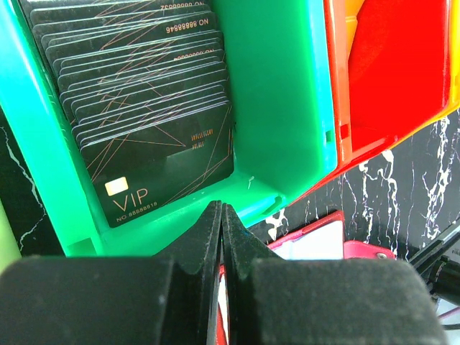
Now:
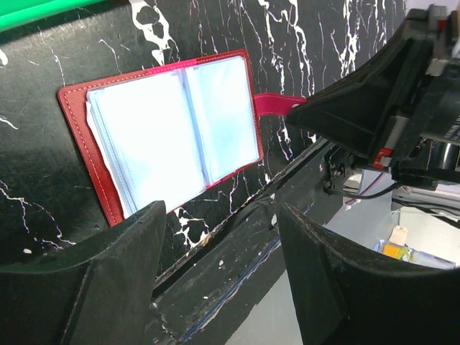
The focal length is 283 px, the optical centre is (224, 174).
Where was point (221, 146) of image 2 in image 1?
hidden
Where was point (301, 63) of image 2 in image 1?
[389, 208]
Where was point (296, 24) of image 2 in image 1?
[390, 177]
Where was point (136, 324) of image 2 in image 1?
on the gripper
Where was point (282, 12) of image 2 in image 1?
[379, 171]
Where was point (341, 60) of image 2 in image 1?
[430, 195]
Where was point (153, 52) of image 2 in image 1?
[269, 231]
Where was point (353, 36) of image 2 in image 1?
[445, 171]
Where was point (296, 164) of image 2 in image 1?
hidden
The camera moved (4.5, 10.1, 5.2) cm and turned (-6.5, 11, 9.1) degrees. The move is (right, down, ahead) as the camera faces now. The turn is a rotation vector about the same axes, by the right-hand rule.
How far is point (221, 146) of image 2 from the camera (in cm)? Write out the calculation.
Match in image 1: hidden, so can't triangulate
Depth by eye ≈ 23.9 cm
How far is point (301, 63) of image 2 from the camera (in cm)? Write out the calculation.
Match in image 1: (389, 208)
Lens distortion: small
With the camera's turn undone = (389, 208) rotated by (6.5, -11, -9.1) degrees = (323, 154)
Shift in y = 154 − 63 = 91 px
Pixels from centre = 154 − 174 = -20 px
Depth = (focal length × move down − pixels from centre × move ahead) ÷ shift = (283 × 10.1 − (-20) × 5.2) ÷ 91 = (2858.3 − (-104)) ÷ 91 = 2962.3 ÷ 91 = 32.6 cm
